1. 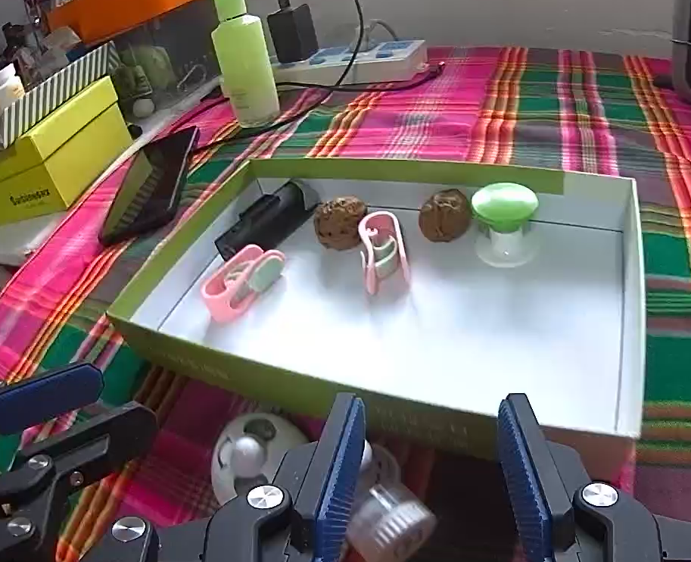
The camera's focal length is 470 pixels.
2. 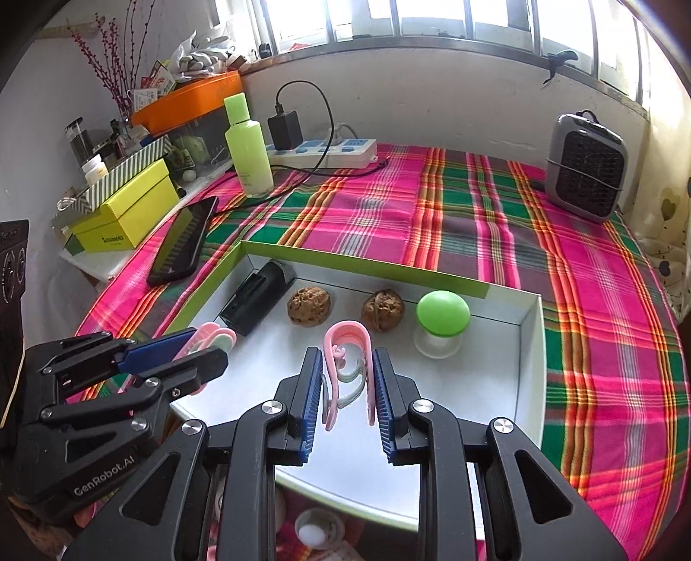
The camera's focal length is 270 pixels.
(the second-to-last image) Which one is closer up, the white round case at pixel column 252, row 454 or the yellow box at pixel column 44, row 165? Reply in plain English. Should be the white round case.
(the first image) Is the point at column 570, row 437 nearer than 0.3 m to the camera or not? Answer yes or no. Yes
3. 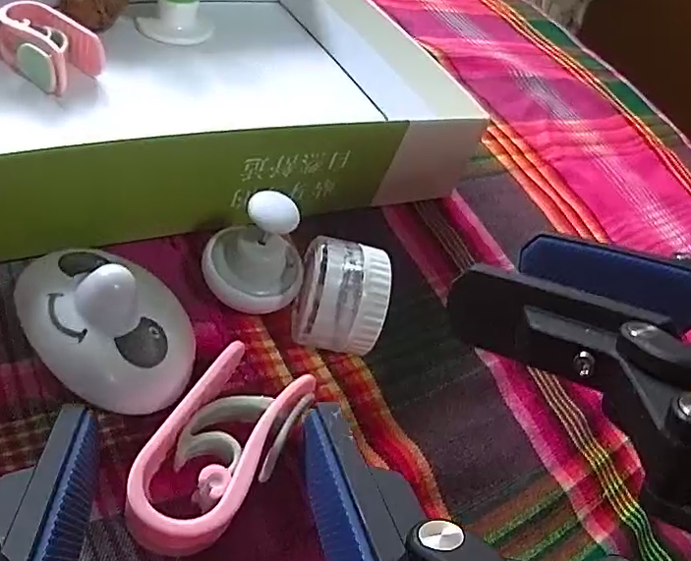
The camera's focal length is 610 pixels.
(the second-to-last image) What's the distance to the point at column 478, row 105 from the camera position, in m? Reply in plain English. Maybe 0.371 m.
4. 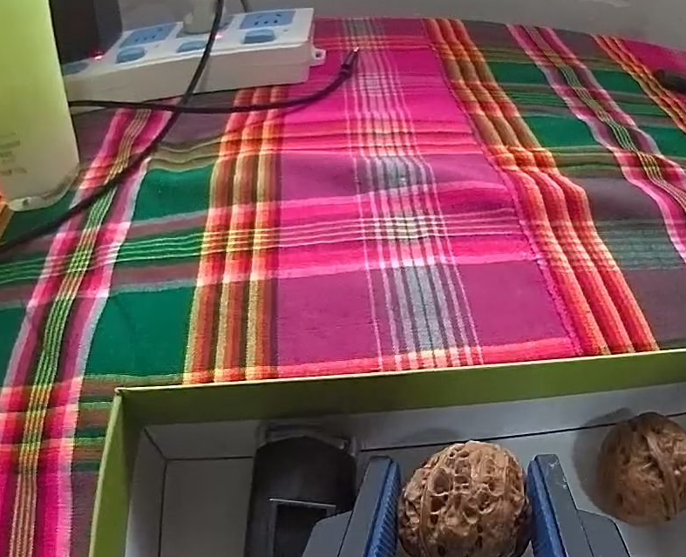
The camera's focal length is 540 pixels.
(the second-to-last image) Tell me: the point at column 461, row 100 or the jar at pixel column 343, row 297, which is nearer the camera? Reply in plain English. The jar at pixel column 343, row 297 sits closer.
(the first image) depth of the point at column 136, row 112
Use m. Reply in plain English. Roughly 0.612 m from the viewpoint.
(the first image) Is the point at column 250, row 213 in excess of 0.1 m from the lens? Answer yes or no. Yes
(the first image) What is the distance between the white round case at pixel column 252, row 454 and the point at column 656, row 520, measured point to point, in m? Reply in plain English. 0.134 m or so.
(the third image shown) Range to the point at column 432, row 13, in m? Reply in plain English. I'd say 0.341 m.
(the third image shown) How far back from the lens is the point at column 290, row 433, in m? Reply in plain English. 0.135 m or so.
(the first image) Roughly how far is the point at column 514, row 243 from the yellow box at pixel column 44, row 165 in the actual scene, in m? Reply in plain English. I get 0.465 m.
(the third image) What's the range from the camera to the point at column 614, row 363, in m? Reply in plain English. I'd estimate 0.109 m.
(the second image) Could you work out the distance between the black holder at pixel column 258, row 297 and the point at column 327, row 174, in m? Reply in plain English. It comes to 0.222 m.
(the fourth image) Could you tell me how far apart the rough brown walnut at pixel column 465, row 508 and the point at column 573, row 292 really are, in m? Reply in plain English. Just about 0.112 m.
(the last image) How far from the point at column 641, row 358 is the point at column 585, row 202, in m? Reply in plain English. I'd say 0.109 m.
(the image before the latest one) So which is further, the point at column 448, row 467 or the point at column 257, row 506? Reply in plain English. The point at column 448, row 467 is farther.
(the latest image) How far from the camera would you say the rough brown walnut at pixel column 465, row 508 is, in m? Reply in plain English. 0.096 m, roughly.
